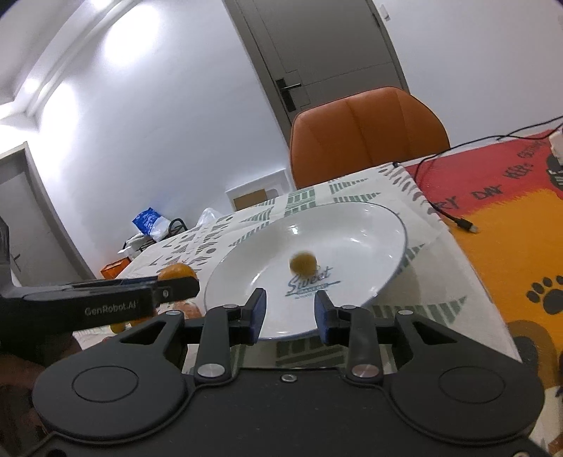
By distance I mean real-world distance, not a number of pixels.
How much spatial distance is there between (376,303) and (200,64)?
6.035ft

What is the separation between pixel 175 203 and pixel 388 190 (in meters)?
1.883

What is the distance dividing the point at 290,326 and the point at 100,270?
2.977 m

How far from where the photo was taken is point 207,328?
0.077 metres

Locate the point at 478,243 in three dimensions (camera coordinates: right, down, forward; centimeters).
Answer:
(19.1, 1.2, 21.4)

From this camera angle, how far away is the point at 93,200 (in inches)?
78.51

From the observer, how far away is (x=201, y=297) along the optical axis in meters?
0.316

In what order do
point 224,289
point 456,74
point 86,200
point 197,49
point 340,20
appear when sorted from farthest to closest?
point 86,200 > point 197,49 > point 340,20 > point 456,74 > point 224,289

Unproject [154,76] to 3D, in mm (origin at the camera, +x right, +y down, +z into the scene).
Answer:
(-975, -1130, 1481)

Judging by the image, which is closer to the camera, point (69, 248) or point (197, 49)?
point (197, 49)

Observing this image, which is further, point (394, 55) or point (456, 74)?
point (394, 55)

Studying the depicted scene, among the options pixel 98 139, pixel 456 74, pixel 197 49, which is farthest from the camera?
pixel 98 139

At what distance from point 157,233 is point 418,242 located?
1951mm

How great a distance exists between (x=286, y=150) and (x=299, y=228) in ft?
4.763

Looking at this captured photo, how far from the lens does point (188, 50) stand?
1.390 meters

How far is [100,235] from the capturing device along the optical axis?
7.104ft

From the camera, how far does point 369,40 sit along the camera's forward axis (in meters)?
1.274

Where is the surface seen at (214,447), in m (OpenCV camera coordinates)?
(-0.013, 0.038, 0.033)

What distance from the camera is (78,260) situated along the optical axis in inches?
81.99

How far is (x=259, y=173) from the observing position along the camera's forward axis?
1.768 metres

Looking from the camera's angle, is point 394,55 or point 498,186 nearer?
point 498,186

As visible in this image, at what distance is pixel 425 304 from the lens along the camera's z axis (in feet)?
0.596

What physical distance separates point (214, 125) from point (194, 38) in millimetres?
679
